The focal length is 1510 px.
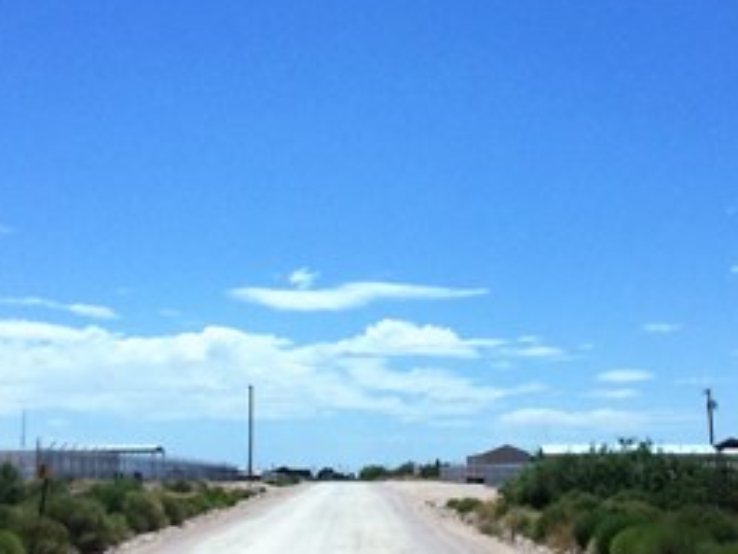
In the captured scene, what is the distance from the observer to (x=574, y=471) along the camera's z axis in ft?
229

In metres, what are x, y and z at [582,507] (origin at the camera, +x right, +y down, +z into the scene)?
(7.15, 7.69, 50.73)

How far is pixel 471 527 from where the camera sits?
62.5m

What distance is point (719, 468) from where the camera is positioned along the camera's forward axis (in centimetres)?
6680

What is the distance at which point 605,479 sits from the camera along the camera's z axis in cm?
6781

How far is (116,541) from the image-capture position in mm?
46700

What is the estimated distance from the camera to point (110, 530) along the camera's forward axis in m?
46.7

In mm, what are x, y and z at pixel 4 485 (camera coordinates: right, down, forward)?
(-11843, 6747, 49494)

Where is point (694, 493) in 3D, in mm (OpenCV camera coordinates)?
(13014, 8635, 60607)

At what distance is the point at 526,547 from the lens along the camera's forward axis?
47.6 meters

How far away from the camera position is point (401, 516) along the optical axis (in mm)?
69670

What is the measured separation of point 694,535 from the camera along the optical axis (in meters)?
33.2
